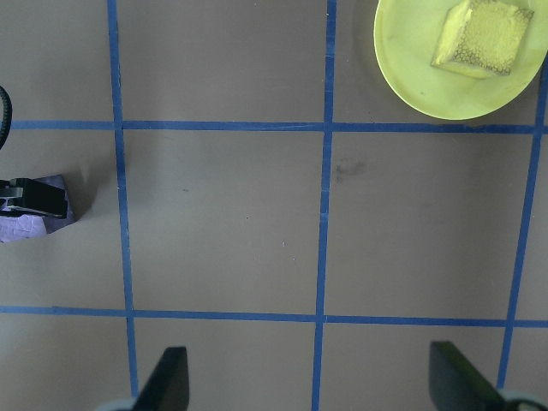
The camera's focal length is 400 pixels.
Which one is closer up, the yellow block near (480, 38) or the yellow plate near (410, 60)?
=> The yellow block.
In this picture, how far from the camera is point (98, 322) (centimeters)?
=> 51.9cm.
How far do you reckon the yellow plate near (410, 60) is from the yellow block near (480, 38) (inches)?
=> 3.1in.
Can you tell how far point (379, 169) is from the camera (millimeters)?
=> 465mm.
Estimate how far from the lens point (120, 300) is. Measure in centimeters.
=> 51.2cm.
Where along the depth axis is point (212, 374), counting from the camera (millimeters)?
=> 530mm.
